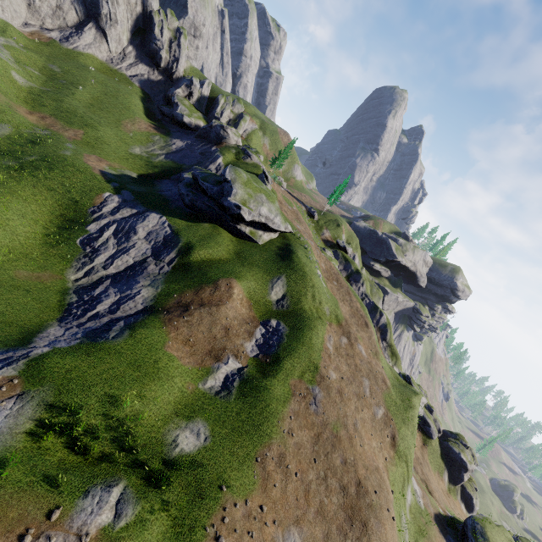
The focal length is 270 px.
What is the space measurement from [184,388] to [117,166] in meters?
36.5

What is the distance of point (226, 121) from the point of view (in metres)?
60.7

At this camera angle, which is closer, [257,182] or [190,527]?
[190,527]

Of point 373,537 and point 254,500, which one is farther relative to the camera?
point 373,537

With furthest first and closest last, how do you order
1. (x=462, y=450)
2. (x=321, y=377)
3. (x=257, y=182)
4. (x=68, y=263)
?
(x=462, y=450)
(x=257, y=182)
(x=68, y=263)
(x=321, y=377)

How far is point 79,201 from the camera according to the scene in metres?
31.8

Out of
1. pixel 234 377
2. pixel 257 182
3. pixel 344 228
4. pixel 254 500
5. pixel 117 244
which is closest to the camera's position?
pixel 254 500

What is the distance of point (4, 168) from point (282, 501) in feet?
135

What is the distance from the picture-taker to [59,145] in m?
35.3

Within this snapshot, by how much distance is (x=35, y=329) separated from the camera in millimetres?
19141

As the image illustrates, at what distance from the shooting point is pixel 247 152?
51.5 m

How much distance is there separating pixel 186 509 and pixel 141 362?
29.0 feet

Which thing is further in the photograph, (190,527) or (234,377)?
(234,377)

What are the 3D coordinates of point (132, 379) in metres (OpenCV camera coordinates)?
(-8.74, 6.87, 17.11)

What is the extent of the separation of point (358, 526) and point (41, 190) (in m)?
42.1

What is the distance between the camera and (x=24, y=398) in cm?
1402

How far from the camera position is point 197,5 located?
75.0 metres

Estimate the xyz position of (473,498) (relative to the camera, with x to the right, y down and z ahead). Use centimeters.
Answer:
(3115, 3493, 4162)

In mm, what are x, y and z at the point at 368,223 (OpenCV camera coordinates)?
(27476, -13441, 76125)

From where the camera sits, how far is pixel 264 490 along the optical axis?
52.1ft

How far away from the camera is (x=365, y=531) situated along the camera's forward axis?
16.9m

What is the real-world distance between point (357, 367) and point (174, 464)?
20.9 m

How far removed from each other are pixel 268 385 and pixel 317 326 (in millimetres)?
10386
